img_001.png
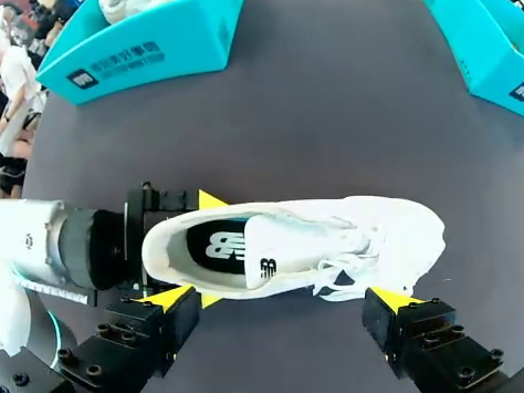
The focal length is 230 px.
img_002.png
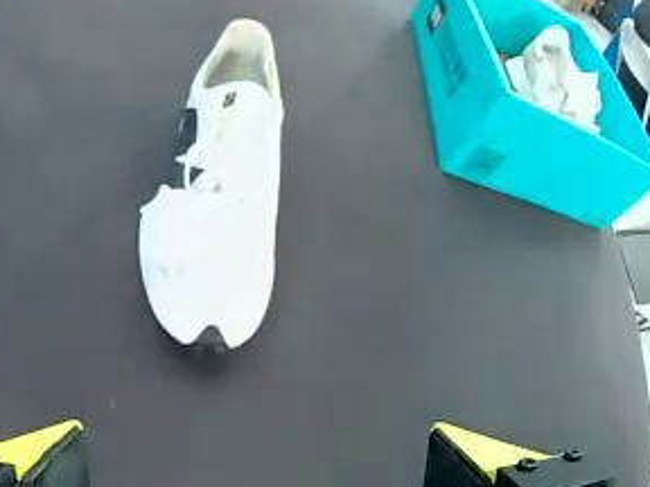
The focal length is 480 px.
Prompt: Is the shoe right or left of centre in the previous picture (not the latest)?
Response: right

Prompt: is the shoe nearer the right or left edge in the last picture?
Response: left

